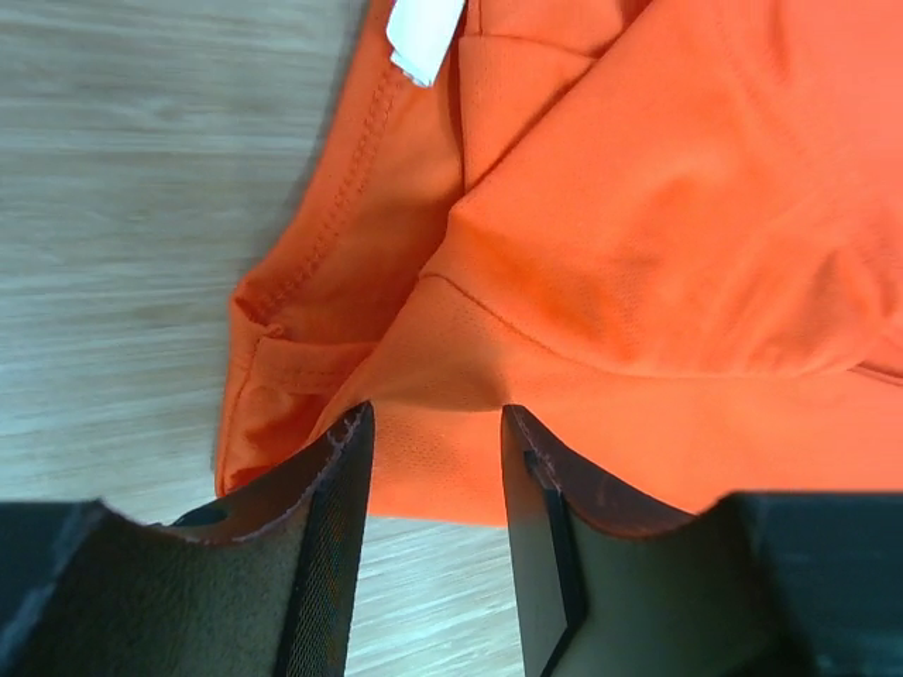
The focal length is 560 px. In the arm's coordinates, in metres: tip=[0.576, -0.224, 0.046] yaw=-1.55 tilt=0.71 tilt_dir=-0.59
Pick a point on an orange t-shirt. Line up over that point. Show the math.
Orange t-shirt: at (628, 232)
Going straight down, the gripper lands at: (429, 399)
Offset right in the picture ~ 0.065 m
Offset up in the picture ~ 0.043 m
Picture right, in the arm's axes = (cos(yaw), sin(yaw)) = (cos(-1.55), sin(-1.55)) = (0.021, -1.000)
Picture up, in the arm's axes = (-sin(yaw), cos(yaw)) = (1.000, 0.021)
Move = offset right * picture right + offset up * picture up = 0.065 * (0.021, -1.000) + 0.043 * (1.000, 0.021) = (0.044, -0.064) m
Target = tip + move = (0.576, -0.224) + (0.044, -0.064) = (0.620, -0.288) m
Length of the move = sqrt(0.044**2 + (-0.064)**2) = 0.078 m
Lined up already (within 0.02 m)? 0.078 >= 0.02, so no
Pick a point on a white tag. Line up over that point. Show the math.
White tag: at (421, 27)
Going straight down, the gripper lands at: (429, 399)
Offset right in the picture ~ -0.003 m
Offset up in the picture ~ 0.091 m
Picture right, in the arm's axes = (cos(yaw), sin(yaw)) = (cos(-1.55), sin(-1.55)) = (0.021, -1.000)
Picture up, in the arm's axes = (-sin(yaw), cos(yaw)) = (1.000, 0.021)
Move = offset right * picture right + offset up * picture up = -0.003 * (0.021, -1.000) + 0.091 * (1.000, 0.021) = (0.091, 0.005) m
Target = tip + move = (0.576, -0.224) + (0.091, 0.005) = (0.667, -0.219) m
Length of the move = sqrt(0.091**2 + 0.005**2) = 0.091 m
Lined up already (within 0.02 m)? 0.091 >= 0.02, so no
